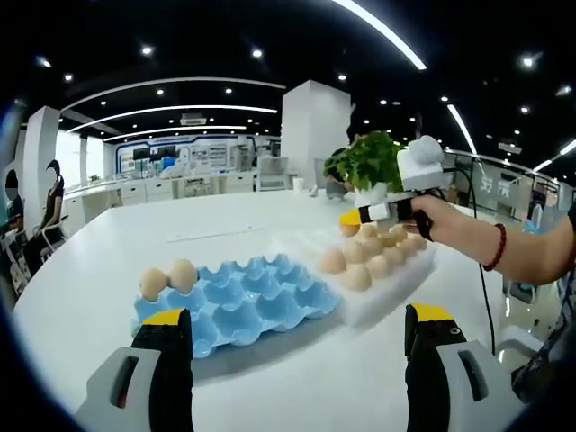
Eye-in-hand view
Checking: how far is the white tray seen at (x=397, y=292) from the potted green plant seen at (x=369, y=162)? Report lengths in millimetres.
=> 540 millimeters
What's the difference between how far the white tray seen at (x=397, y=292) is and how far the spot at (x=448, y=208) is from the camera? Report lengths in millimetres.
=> Around 40 millimeters deeper.
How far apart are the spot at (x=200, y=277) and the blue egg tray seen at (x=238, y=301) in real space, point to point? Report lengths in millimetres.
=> Somewhere around 79 millimeters.
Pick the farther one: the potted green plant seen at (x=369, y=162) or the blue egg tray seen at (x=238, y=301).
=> The potted green plant sits farther back.
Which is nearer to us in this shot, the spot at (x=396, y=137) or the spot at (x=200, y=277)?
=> Closer: the spot at (x=200, y=277)
